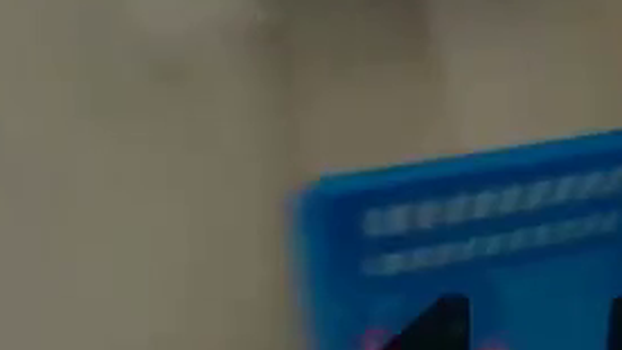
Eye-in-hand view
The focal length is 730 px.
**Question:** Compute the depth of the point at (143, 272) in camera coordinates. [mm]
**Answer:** 215 mm

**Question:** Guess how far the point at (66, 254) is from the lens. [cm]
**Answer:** 21.8 cm

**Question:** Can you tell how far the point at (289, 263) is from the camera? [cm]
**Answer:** 21.4 cm

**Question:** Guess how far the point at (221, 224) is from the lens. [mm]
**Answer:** 219 mm

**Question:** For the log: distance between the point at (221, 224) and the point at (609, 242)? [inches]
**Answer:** 4.5 in

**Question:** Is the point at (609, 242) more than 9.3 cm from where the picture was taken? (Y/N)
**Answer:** Y

